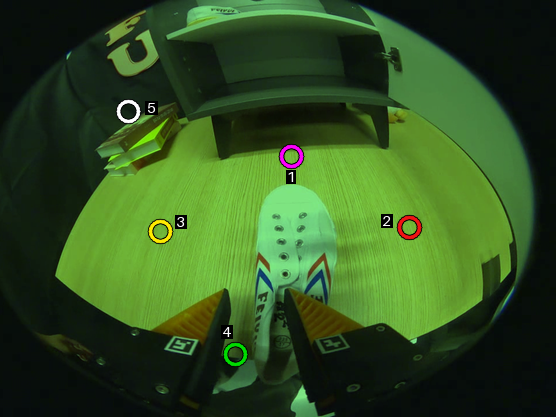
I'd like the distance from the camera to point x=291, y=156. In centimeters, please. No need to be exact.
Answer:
32
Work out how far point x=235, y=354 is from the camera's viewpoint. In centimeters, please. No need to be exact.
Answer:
14
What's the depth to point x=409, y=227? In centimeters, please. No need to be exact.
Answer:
21
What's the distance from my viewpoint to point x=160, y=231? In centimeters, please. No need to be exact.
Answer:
25
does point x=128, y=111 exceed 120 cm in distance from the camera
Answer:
nope
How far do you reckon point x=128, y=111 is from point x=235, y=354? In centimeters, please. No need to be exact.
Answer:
103
